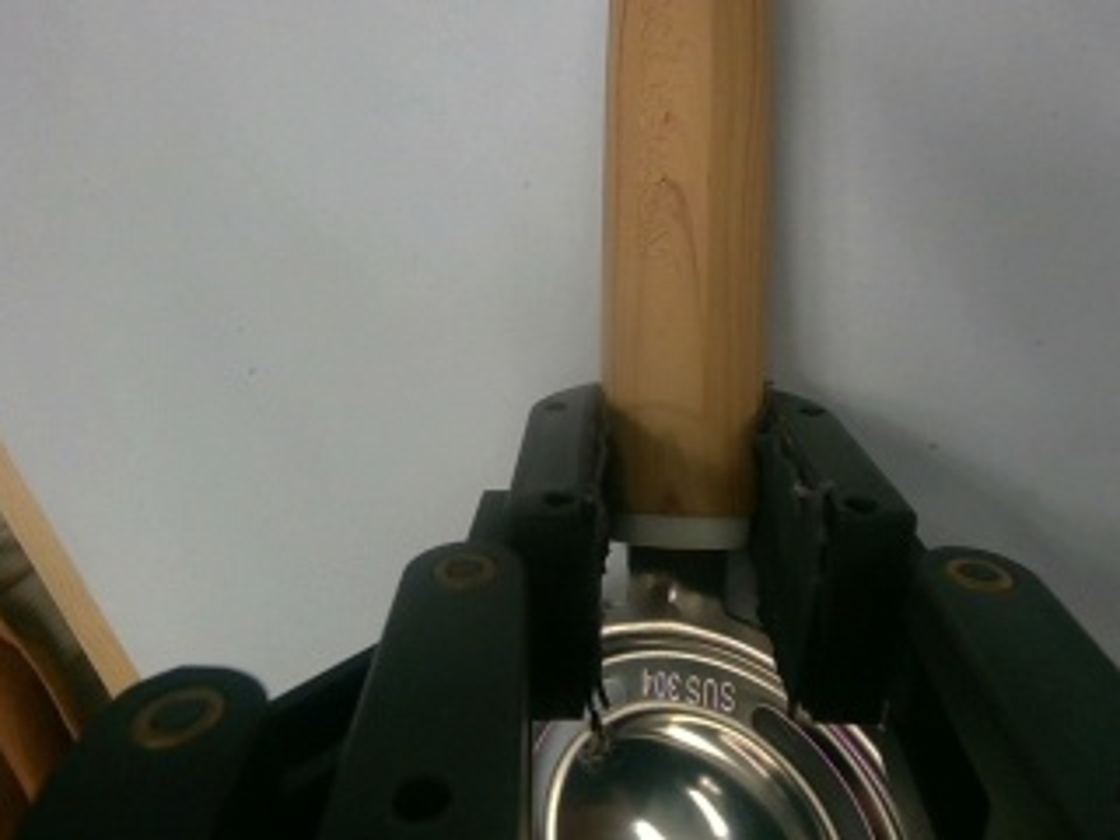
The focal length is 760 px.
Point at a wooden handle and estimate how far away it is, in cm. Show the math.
Pixel: (684, 225)
Edges: (603, 274), (768, 274)
Span in pixels = 768 - 603 = 165 px
Real span: about 2.0 cm
Distance = focal length * real span / span in pixels = 760 * 2.0 / 165 = 9.2 cm
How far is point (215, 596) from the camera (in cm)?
14.4
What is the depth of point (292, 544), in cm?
13.8
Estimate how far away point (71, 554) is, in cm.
15.6
